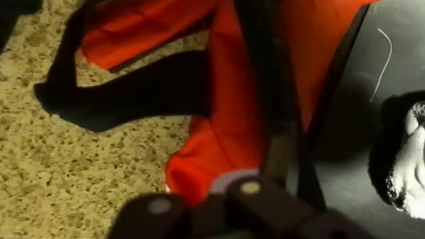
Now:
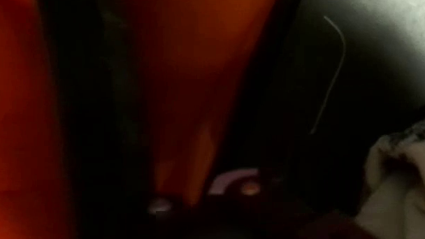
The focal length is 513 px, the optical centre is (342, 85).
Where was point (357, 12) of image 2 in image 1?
[399, 25]
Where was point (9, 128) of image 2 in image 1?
[235, 102]
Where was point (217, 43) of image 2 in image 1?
[321, 51]
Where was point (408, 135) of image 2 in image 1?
out of view
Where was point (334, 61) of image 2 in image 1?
[385, 55]
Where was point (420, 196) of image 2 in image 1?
out of view
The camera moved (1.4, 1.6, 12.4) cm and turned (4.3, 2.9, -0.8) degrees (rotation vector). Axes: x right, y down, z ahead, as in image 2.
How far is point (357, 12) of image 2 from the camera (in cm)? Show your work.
Match in image 1: (399, 25)
Lens distortion: small
Corrected for the turn = (399, 25) rotated by (-4.3, -2.9, 0.8) degrees = (373, 65)
Disparity in y = 65 - 12 = 53 px
Pixels from centre = 65 - 85 = -20 px
Depth = (focal length * move down - pixels from centre * move ahead) / disparity = (513 * 1.6 - (-20) * 12.4) / 53 = (820.8 - (-248)) / 53 = 1068.8 / 53 = 20.2 cm
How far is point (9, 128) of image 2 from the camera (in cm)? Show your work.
Match in image 1: (235, 102)
Lens distortion: small
Corrected for the turn = (235, 102) rotated by (-4.3, -2.9, 0.8) degrees = (206, 139)
Disparity in x = 206 - 9 = 197 px
Pixels from centre = 206 - 342 = -136 px
Depth = (focal length * move right - pixels from centre * move ahead) / disparity = (513 * 1.4 - (-136) * 12.4) / 197 = (718.2 - (-1686.4)) / 197 = 2404.6 / 197 = 12.2 cm
